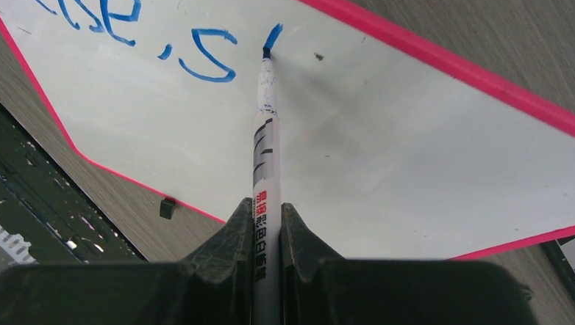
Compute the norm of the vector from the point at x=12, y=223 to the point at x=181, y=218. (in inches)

8.1 in

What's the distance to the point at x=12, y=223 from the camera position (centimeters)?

36.6 cm

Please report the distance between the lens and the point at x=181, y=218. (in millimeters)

372 mm

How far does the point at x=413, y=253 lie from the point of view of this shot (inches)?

10.2 in

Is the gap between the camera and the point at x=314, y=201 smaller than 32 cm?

yes

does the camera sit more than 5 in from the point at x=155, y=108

yes

